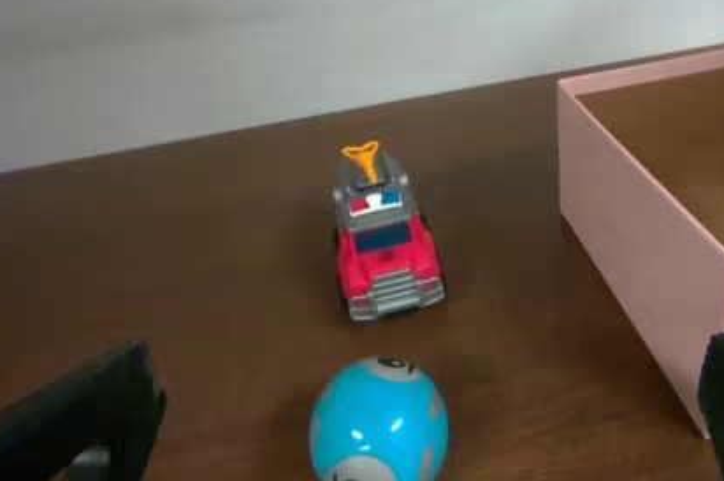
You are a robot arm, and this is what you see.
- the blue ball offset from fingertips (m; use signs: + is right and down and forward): -0.022, +0.118, +0.088
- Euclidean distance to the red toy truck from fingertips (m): 0.242
